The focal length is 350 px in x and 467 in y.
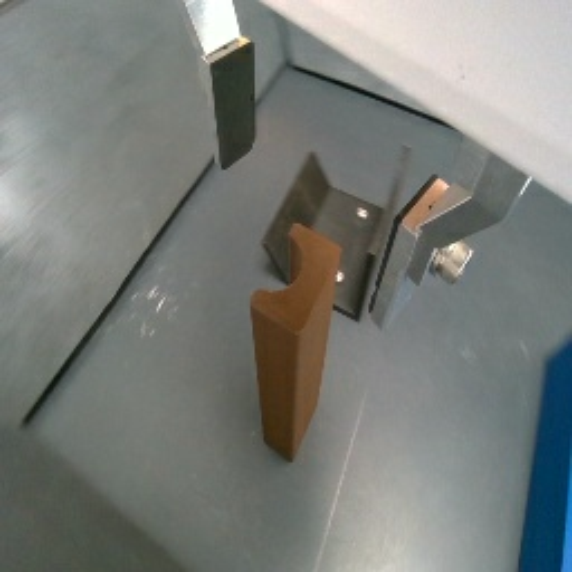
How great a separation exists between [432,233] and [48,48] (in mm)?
389

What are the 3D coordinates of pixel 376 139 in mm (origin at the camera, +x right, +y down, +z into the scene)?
(132, -151, 473)

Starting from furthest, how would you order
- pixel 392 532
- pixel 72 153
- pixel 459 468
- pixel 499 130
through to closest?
1. pixel 72 153
2. pixel 459 468
3. pixel 392 532
4. pixel 499 130

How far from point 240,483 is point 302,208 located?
0.22 m

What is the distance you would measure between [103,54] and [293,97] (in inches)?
10.17

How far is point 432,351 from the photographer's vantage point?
1.076 feet

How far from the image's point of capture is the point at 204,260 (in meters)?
0.38

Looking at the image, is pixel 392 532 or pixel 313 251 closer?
pixel 313 251

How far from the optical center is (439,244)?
0.325 feet

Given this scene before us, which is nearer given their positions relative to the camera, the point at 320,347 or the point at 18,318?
the point at 320,347

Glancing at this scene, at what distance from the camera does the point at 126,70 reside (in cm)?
38.2

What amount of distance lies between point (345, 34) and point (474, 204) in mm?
45

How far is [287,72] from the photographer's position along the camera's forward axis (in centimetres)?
55.0

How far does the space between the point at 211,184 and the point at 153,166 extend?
7.2cm

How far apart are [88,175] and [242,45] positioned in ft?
0.93

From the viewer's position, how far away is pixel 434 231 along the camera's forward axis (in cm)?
9.8

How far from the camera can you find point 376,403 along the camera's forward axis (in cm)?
30.6

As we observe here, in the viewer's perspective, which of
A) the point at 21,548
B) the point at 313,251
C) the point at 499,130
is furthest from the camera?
the point at 21,548

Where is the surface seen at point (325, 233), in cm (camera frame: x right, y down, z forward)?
(5.0, -4.5, 38.7)

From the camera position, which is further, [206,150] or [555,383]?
[206,150]

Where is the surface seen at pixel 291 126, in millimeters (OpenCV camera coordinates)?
(17, -169, 487)

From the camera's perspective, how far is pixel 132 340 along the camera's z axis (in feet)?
1.10

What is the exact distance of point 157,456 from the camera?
286mm
